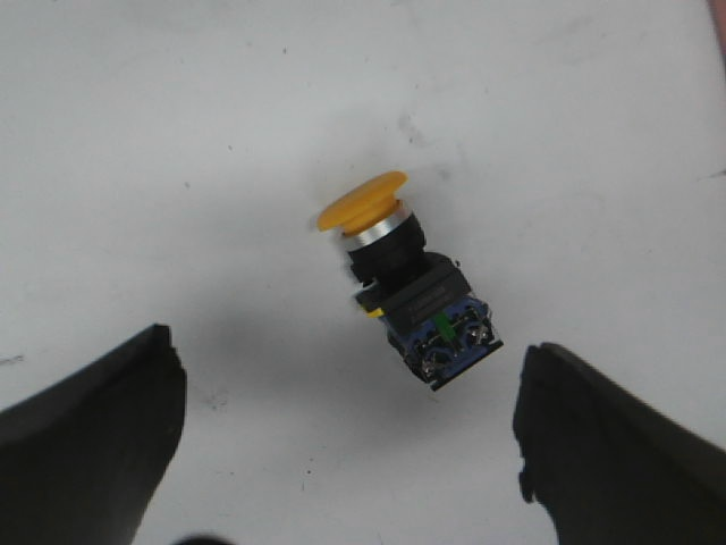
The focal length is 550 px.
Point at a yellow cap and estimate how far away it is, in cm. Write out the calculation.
Location: (371, 201)
Endpoints: (326, 230), (405, 181)
Span in the image = √((405 − 326)² + (230 − 181)²) = 93 px
Actual span ≈ 3.4 cm
Depth = focal length × actual span ÷ span in the image = 550 × 3.4 ÷ 93 = 20.1 cm
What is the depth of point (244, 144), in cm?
22.0
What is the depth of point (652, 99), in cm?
24.3
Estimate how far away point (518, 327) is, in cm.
23.6
